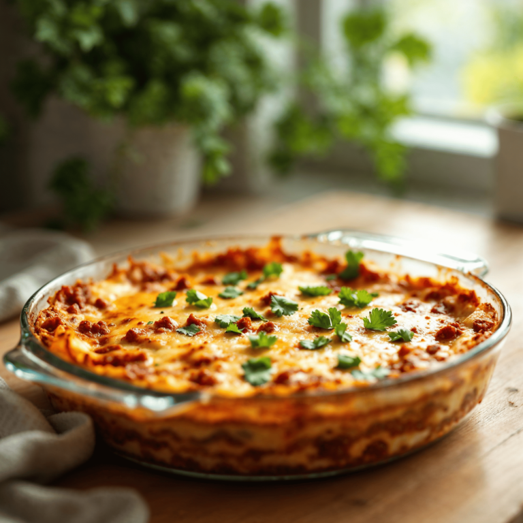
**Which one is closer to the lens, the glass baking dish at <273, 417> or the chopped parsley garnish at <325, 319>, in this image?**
The glass baking dish

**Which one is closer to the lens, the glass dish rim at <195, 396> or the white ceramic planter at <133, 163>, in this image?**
The glass dish rim

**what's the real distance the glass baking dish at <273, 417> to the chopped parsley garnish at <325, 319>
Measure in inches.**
5.3 in

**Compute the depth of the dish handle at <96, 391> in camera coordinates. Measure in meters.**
0.549 m

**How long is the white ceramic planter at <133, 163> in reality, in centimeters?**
18.1 cm

